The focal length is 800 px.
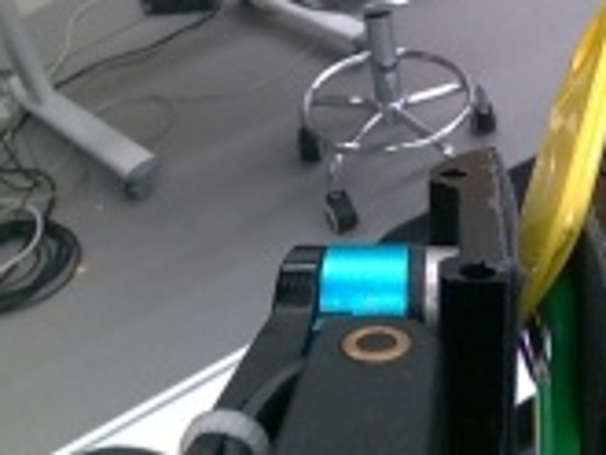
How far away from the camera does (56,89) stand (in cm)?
176.3

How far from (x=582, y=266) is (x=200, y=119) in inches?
66.93

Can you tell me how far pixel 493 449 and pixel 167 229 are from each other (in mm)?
1450

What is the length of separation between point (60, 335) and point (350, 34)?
0.884m

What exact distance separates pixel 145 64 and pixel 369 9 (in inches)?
36.80

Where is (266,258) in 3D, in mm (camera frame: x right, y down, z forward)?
(-55, 52, 1407)

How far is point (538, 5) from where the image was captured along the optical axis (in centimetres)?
187.4

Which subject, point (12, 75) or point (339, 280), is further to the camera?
point (12, 75)

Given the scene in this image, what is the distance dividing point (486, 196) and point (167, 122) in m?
1.707

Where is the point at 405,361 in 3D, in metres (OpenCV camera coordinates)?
(0.009, 0.011, 0.068)

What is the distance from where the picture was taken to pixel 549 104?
157.8cm

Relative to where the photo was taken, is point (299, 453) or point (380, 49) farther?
point (380, 49)

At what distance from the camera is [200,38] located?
79.35 inches

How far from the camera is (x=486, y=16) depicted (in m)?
1.875

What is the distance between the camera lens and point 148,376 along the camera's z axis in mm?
1274

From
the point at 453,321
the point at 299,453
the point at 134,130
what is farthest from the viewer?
the point at 134,130

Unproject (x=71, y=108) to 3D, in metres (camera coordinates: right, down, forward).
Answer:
(-0.459, -0.246, 1.726)

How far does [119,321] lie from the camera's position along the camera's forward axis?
1.367m

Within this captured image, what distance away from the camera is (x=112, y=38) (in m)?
2.087

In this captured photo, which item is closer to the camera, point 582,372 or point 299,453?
point 299,453

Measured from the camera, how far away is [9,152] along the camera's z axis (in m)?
1.770

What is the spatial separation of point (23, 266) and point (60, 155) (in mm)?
329

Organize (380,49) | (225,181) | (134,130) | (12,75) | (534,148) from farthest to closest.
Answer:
(12,75)
(134,130)
(225,181)
(534,148)
(380,49)
